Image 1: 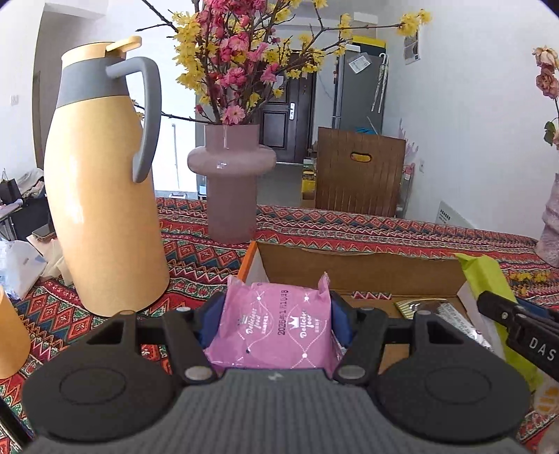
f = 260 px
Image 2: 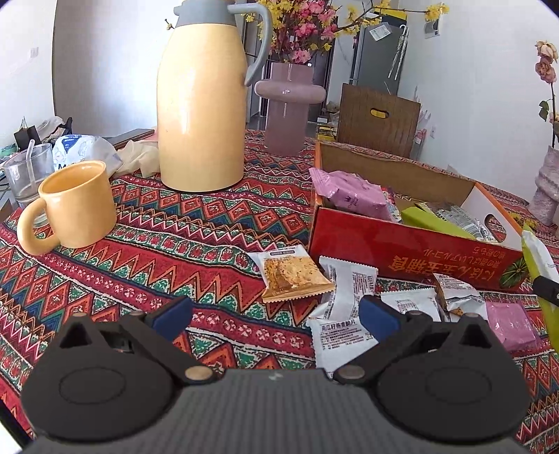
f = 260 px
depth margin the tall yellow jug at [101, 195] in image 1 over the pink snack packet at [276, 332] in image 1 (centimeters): 9.5
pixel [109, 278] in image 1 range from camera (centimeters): 24.6
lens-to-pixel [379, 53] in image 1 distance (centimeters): 231.3
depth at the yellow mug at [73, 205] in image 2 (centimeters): 22.1
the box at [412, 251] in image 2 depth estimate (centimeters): 23.7
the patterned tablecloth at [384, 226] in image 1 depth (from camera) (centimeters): 55.7
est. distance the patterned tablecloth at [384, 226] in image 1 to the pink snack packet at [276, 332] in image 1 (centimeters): 50.7
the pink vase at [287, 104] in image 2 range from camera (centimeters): 48.5
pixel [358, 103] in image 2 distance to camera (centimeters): 110.2
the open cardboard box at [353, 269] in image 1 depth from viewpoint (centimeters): 31.9
